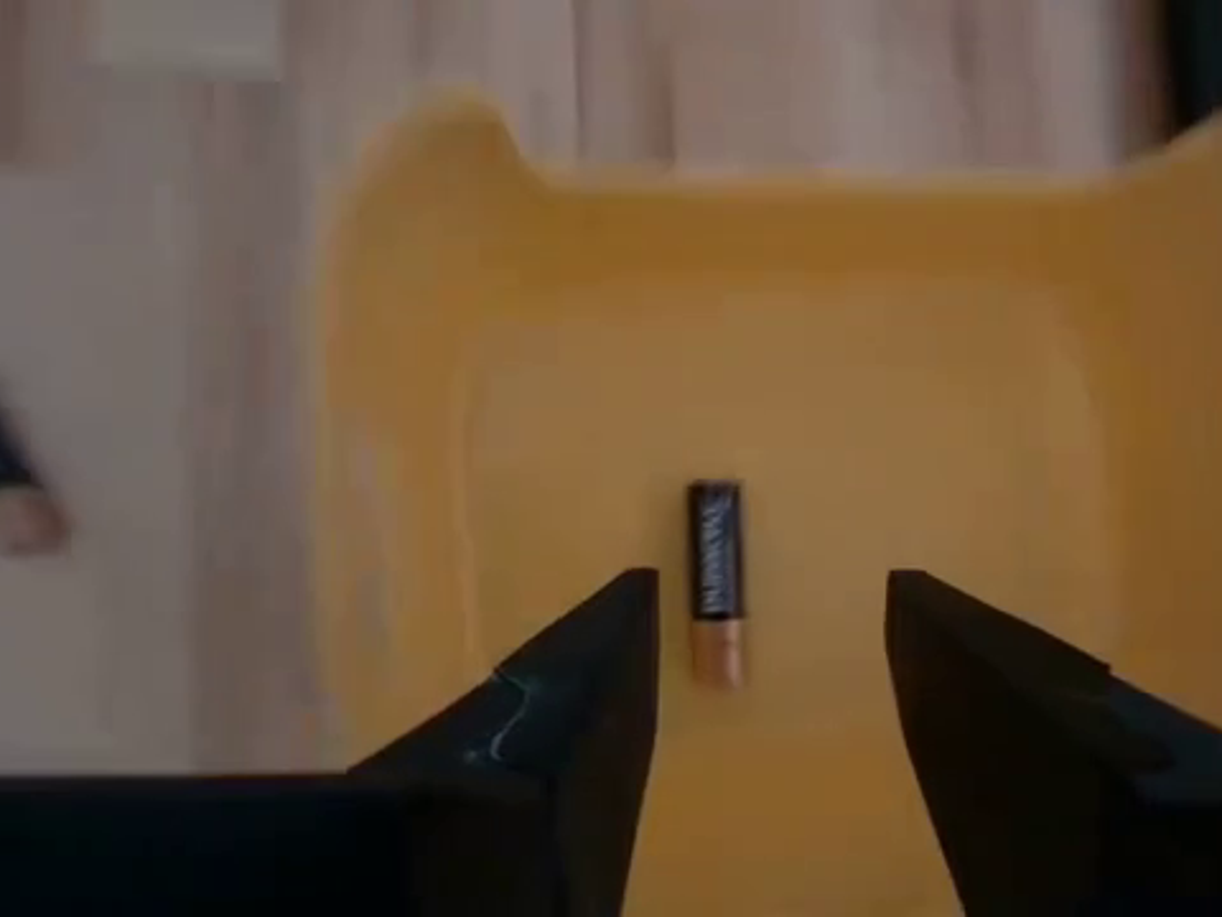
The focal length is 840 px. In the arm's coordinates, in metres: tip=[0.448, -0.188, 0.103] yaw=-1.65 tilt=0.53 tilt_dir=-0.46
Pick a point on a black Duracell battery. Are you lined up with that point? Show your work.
Black Duracell battery: at (714, 495)
Where the gripper would land: (643, 589)
Offset right in the picture ≈ 0.016 m
Offset up in the picture ≈ 0.023 m
Picture right, in the arm's axes = (cos(yaw), sin(yaw)) = (cos(-1.65), sin(-1.65)) = (-0.079, -0.997)
Picture up, in the arm's axes = (-sin(yaw), cos(yaw)) = (0.997, -0.079)
Move = offset right × picture right + offset up × picture up = 0.016 × (-0.079, -0.997) + 0.023 × (0.997, -0.079) = (0.022, -0.018) m
Goal = tip + move = (0.448, -0.188) + (0.022, -0.018) = (0.470, -0.206) m
Length of the move = √(0.022² + (-0.018)²) = 0.028 m
Lined up (within 0.02 m)? 0.028 ≥ 0.02, so no
